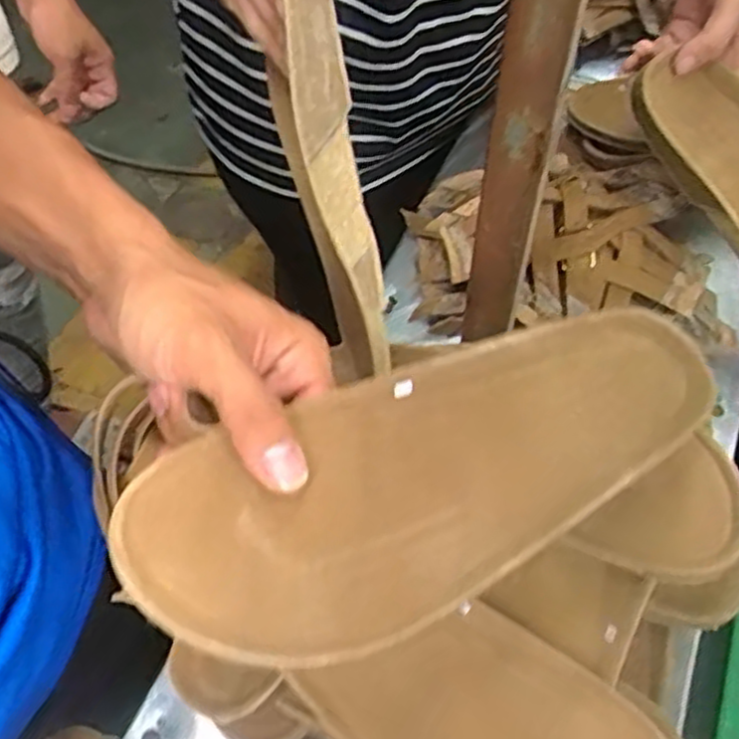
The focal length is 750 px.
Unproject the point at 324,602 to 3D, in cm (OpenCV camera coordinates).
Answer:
(-1.6, 8.4, 26.9)

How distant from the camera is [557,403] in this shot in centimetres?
33.2

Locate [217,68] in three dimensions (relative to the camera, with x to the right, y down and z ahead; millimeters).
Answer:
(-128, -253, 628)

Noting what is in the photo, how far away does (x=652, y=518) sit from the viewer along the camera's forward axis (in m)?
0.363

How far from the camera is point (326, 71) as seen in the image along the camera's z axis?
0.343 metres

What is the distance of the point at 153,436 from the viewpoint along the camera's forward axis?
346 millimetres

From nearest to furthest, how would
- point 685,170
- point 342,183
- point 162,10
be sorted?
point 342,183 < point 685,170 < point 162,10

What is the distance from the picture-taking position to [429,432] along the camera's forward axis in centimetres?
31.4

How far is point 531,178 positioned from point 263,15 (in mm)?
153

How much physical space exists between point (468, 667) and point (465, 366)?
15.0 cm

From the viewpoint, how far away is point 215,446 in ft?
0.957

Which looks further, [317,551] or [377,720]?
[377,720]

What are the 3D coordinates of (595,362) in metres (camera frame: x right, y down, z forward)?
(0.104, -0.003, 0.346)

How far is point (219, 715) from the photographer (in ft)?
1.292

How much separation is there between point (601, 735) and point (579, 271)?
32.9 cm

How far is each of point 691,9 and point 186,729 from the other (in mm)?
599

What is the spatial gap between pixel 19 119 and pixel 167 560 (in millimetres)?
202

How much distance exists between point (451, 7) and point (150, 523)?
48.3 cm

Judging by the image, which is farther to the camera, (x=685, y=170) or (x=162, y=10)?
(x=162, y=10)

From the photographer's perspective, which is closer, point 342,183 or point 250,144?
point 342,183

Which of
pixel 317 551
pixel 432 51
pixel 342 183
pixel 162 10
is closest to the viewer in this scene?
pixel 317 551

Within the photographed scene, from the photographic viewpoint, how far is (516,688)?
1.157 feet

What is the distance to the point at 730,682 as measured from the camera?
0.447 m
